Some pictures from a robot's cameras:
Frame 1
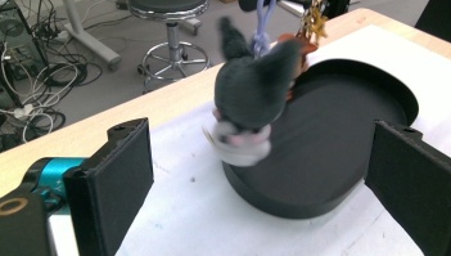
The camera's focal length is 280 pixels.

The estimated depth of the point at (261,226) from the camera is 271 mm.
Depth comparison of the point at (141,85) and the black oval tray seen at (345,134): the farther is the point at (141,85).
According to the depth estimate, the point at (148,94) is 419 mm from the camera.
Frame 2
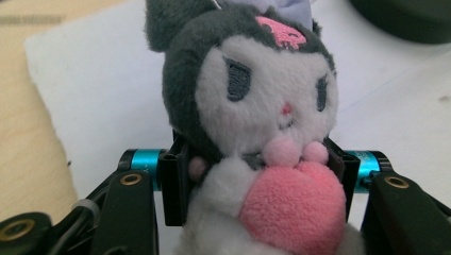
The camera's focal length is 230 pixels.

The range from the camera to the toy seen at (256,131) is 74 mm.
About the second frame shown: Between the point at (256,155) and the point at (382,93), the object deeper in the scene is the point at (382,93).
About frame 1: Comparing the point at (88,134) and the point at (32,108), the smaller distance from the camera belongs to the point at (88,134).
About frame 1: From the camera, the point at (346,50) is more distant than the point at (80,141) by 150 mm.
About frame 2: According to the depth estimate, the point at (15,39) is 225 mm from the camera.
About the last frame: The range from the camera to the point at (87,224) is 63 mm.
